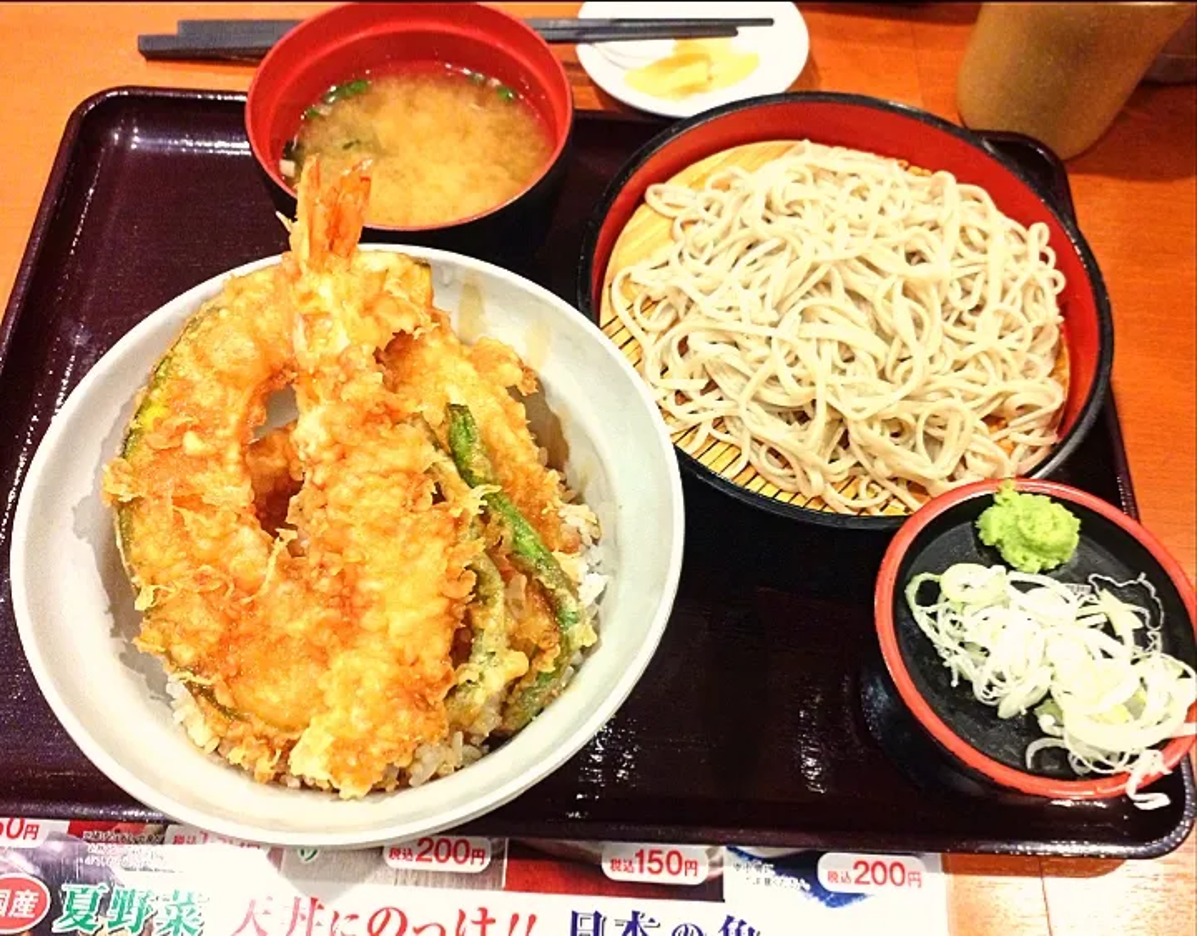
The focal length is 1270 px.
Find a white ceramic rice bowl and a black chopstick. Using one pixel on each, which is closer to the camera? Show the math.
White ceramic rice bowl: pixel (135, 680), depth ~ 30.6 cm
Black chopstick: pixel (547, 27), depth ~ 47.4 cm
Depths: 30.6 < 47.4
Closer: white ceramic rice bowl
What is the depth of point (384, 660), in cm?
28.7
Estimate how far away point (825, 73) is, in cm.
49.4
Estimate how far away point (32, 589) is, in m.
0.298
